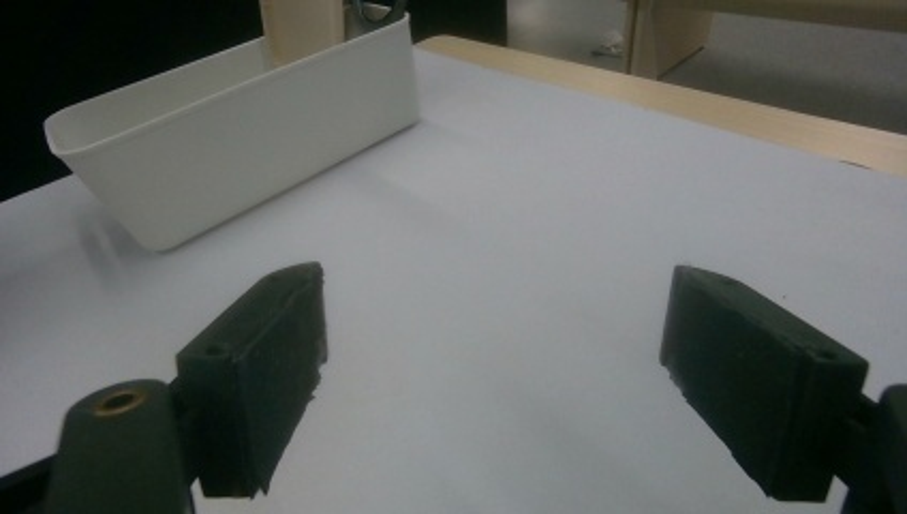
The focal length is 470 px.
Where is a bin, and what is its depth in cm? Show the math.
Position in the image: (244, 118)
Opposite edges: (91, 187), (413, 71)
Span in the image = √((413 − 91)² + (187 − 71)²) = 342 px
True span ≈ 25.9 cm
Depth = focal length × true span ÷ span in the image = 470 × 25.9 ÷ 342 = 35.6 cm
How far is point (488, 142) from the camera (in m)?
0.404
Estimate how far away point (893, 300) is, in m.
0.231
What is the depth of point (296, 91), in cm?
35.3
